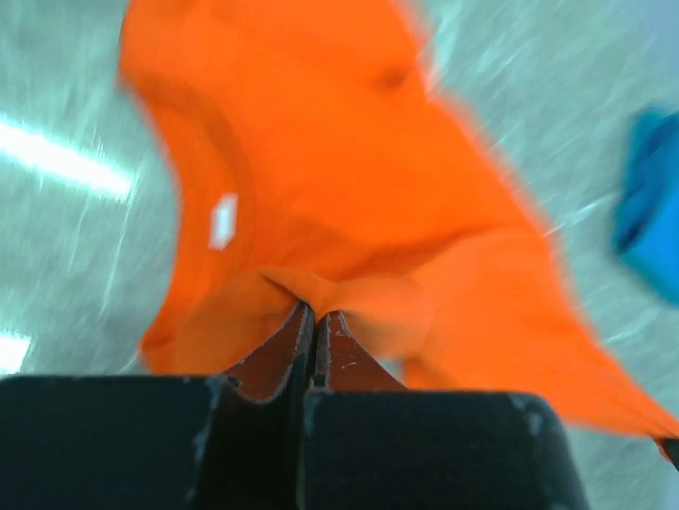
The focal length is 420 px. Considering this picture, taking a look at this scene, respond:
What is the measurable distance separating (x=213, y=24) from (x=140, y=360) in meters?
0.22

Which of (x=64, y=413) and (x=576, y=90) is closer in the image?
(x=64, y=413)

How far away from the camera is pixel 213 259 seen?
0.27 metres

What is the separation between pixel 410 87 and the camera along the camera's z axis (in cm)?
34.1

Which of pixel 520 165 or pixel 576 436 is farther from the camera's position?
pixel 576 436

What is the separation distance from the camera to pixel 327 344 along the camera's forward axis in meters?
0.10

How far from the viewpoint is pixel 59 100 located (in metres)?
0.23

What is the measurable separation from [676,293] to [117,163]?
2.289 feet

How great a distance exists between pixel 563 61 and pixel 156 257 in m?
0.47

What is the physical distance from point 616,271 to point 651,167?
13.9 centimetres

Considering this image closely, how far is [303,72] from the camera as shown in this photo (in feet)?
0.97

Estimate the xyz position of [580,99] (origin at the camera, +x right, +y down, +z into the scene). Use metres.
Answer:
(0.283, -0.185, 0.479)

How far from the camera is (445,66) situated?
374 millimetres

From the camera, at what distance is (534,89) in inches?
17.18

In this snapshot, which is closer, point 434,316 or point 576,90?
point 434,316

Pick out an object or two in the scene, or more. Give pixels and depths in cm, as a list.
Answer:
- cloth (350, 181): 30.1 cm

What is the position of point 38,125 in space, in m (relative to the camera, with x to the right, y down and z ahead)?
(-0.166, -0.073, 0.227)

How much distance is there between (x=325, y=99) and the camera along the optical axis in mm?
301
